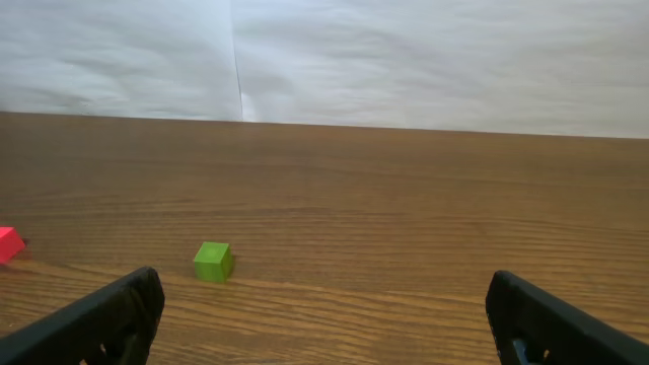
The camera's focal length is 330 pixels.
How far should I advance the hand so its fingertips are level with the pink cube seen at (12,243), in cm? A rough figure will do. 16 centimeters.
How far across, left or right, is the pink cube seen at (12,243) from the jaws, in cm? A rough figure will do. 34 centimeters to the left.
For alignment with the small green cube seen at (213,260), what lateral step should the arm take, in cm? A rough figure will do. 11 centimeters to the left.
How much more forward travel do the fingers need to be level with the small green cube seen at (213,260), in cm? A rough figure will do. 14 centimeters.
